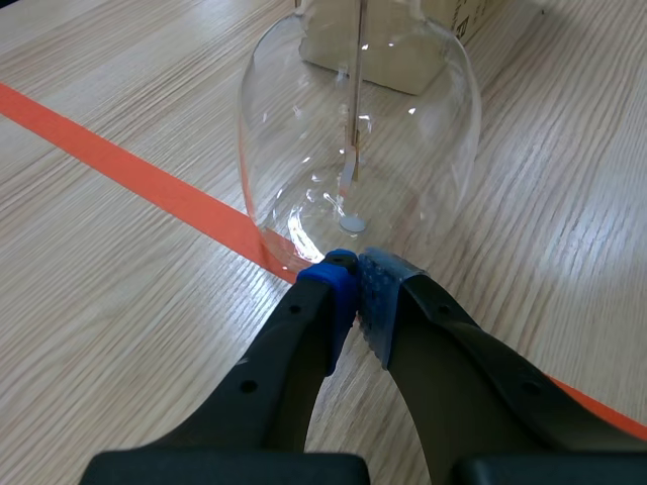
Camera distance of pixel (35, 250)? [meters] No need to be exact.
0.19 m.
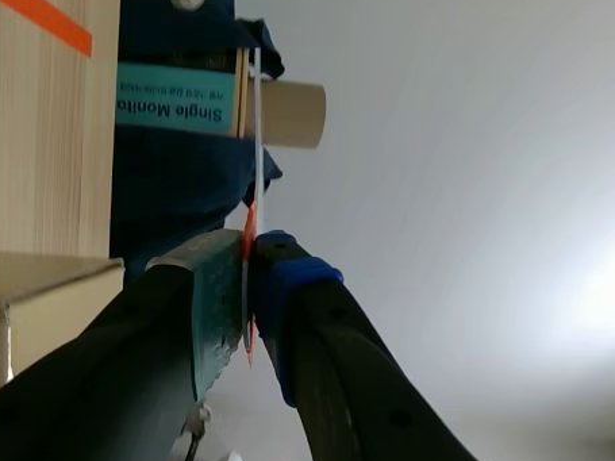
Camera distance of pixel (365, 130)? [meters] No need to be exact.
1.20 m.
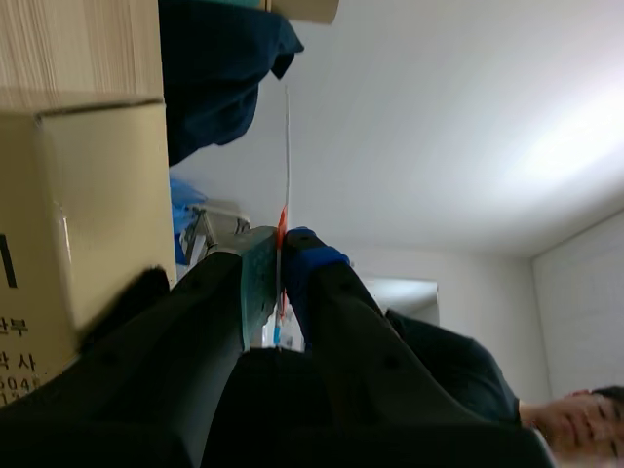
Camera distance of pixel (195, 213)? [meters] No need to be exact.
1.98 m.
